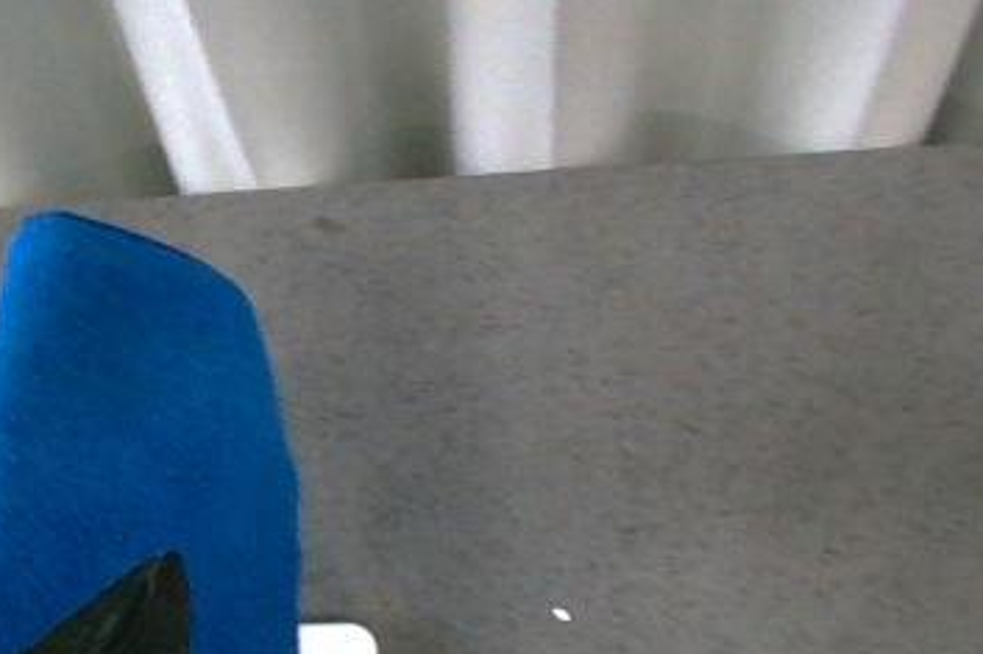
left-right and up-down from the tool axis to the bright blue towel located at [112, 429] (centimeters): left: 11 and down: 9
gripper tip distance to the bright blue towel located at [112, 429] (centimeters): 22
